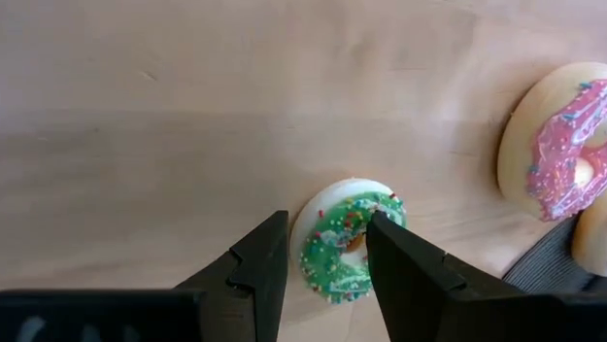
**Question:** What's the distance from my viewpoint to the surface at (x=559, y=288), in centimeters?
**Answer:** Approx. 26.9 centimeters.

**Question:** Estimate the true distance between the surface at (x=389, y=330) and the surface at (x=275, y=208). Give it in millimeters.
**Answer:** Approx. 55 millimeters.

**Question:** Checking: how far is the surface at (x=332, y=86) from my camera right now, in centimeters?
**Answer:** Approx. 10.9 centimeters.

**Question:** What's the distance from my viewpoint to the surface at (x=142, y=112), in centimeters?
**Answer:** Approx. 8.5 centimeters.

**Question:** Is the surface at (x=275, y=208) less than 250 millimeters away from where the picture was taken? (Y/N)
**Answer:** Y.

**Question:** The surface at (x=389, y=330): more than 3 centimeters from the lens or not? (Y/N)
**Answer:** Y.

